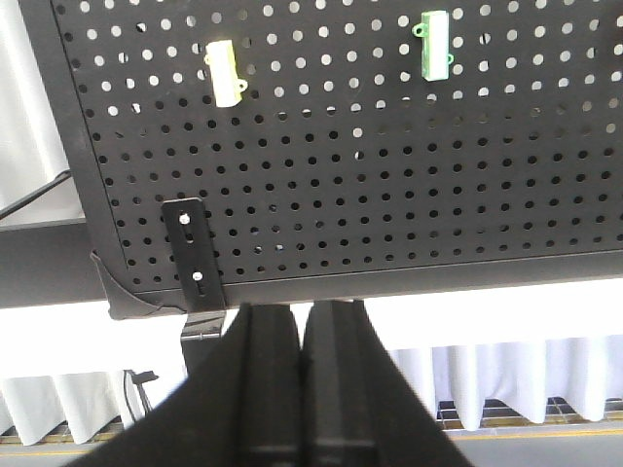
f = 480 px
What's the range from the camera to the pale yellow switch in millimeters? Reply in plain English.
Answer:
Approximately 294 mm.
